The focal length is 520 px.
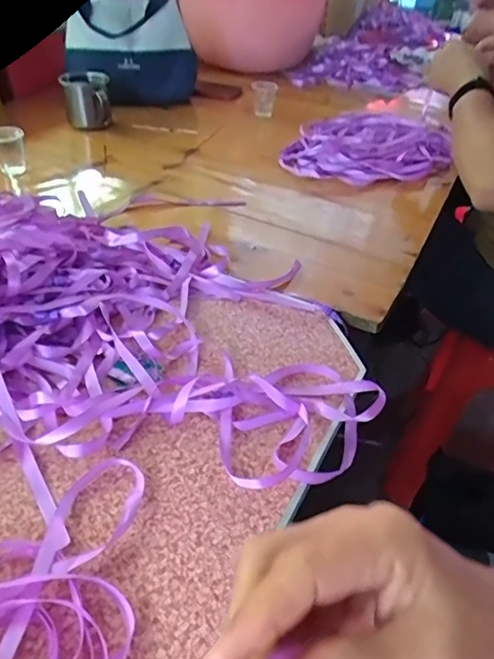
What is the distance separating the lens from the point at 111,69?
38.84 inches

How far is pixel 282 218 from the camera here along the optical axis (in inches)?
26.63

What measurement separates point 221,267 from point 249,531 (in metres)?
0.316

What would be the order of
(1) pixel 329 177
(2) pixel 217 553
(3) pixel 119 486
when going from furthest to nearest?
(1) pixel 329 177 > (3) pixel 119 486 > (2) pixel 217 553

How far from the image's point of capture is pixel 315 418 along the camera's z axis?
0.434 metres

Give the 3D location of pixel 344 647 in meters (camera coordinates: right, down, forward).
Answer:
(0.034, 0.111, 0.180)

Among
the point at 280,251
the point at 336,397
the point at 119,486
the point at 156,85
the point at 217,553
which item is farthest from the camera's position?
the point at 156,85

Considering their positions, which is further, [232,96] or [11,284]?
[232,96]

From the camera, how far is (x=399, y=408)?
1.397m

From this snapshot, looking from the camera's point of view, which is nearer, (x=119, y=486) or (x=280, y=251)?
(x=119, y=486)

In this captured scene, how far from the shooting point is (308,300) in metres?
0.550

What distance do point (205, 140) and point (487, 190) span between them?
18.38 inches

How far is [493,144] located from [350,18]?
4.221 feet

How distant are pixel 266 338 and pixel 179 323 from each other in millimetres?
88

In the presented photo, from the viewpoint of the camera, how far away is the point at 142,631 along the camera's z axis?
0.306 meters

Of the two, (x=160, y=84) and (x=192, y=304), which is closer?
(x=192, y=304)

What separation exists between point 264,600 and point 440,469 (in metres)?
0.607

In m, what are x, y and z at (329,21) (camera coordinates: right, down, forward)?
(0.264, -0.986, 1.656)

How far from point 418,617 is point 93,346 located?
1.212 ft

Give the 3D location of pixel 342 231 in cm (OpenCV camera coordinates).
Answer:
(12.4, -12.7, 67.0)

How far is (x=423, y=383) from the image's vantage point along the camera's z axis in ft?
4.319

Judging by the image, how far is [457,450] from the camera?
1.217m

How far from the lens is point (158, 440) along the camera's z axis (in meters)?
0.411
